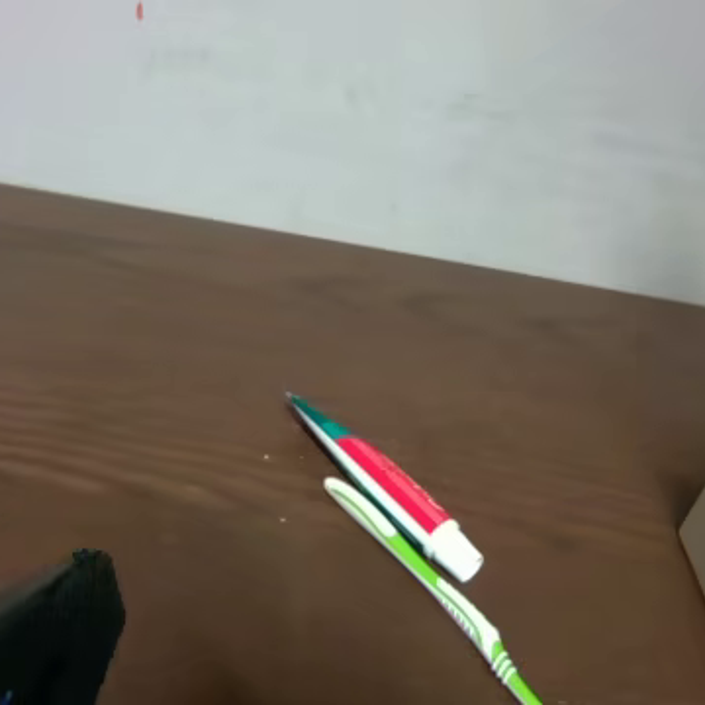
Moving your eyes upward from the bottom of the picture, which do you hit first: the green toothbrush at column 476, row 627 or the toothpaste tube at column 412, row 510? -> the green toothbrush
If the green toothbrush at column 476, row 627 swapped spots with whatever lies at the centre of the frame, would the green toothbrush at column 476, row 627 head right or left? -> left
